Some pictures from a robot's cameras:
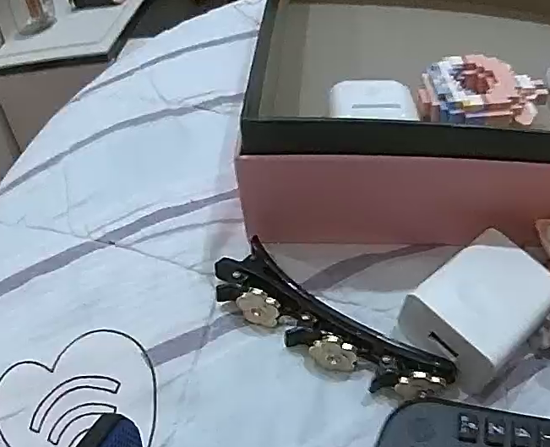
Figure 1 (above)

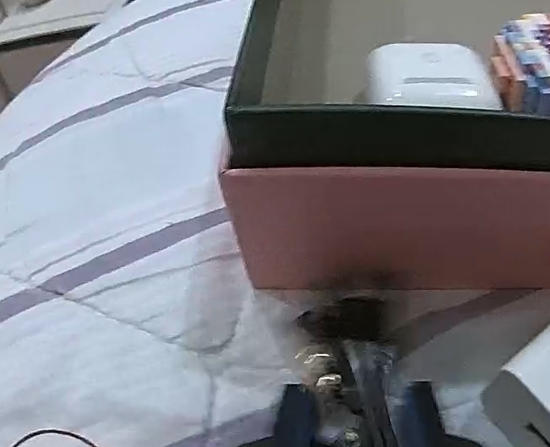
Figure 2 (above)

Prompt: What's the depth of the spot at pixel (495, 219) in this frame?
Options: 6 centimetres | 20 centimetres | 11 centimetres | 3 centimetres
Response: 11 centimetres

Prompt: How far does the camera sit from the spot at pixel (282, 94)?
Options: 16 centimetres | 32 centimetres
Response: 16 centimetres

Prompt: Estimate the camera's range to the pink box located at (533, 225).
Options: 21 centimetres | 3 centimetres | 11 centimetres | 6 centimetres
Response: 11 centimetres

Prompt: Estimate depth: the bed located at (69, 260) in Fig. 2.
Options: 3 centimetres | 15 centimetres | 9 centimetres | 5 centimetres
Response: 15 centimetres

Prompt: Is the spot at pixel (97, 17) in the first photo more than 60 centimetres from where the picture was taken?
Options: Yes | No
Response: Yes

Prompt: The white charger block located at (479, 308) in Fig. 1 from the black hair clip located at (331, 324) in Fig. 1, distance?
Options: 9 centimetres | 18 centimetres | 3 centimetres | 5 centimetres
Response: 5 centimetres

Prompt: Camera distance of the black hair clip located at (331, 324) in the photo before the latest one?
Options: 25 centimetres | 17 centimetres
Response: 17 centimetres

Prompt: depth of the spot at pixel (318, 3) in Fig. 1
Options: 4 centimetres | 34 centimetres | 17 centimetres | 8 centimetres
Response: 34 centimetres

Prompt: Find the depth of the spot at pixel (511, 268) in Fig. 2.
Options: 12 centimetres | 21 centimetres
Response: 12 centimetres

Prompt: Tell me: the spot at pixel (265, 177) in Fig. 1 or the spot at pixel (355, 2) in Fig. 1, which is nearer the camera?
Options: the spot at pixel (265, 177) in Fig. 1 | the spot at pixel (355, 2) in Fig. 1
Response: the spot at pixel (265, 177) in Fig. 1

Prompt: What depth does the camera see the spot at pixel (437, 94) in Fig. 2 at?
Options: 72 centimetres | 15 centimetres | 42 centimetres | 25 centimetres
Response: 15 centimetres

